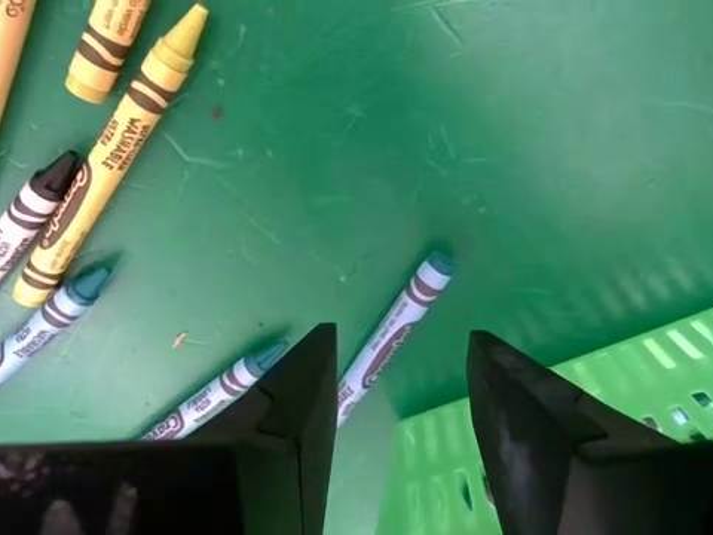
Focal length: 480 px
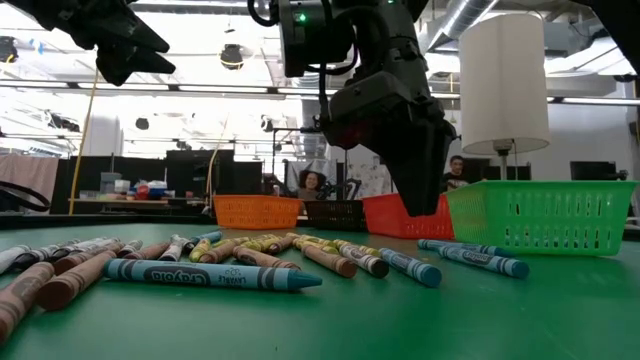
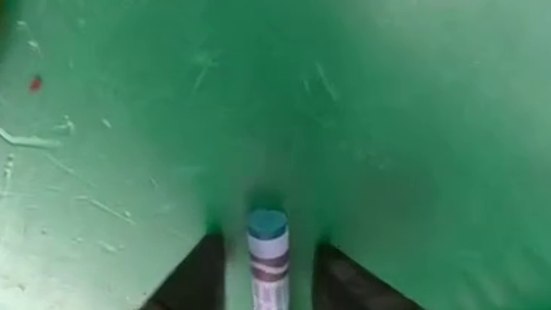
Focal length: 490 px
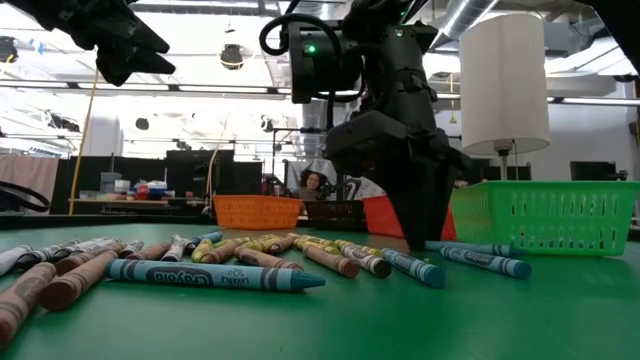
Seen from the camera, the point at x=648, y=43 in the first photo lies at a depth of 10.5 centimetres.
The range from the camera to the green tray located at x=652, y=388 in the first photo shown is 12.9 centimetres.
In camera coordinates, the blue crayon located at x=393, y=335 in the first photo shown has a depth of 13.9 centimetres.
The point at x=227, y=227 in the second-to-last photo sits 10.0 centimetres from the camera.
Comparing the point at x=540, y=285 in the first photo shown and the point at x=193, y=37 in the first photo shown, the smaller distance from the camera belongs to the point at x=193, y=37 in the first photo shown.
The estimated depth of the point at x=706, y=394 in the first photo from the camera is 12.1 centimetres.
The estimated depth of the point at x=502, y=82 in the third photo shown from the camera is 9.0 centimetres.
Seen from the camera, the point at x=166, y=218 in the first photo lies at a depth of 12.2 centimetres.
